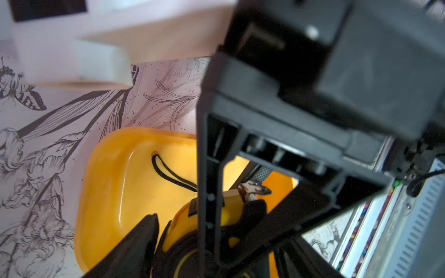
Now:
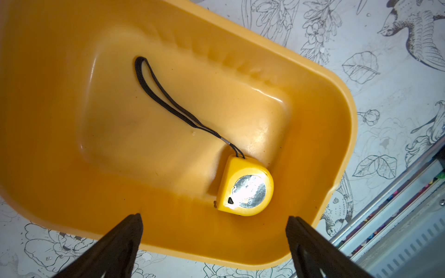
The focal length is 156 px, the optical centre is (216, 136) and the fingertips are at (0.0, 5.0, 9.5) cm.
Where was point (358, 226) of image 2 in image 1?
[348, 244]
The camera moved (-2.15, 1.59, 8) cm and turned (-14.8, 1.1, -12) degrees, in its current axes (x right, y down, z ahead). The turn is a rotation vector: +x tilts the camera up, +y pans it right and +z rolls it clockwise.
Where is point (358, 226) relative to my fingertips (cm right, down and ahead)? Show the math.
In image 1: (348, 244)
Lens distortion: small, but non-square pixels can throw off triangulation
Depth ≈ 22.6 cm
Right of the camera ≈ 20.6 cm
Down from the camera ≈ 12.3 cm
Offset = (right, down, depth) − fingertips = (20.6, 12.3, 22.6) − (0.0, 5.0, 9.5) = (20.6, 7.3, 13.1) cm
Is that point where the fingertips would close? no
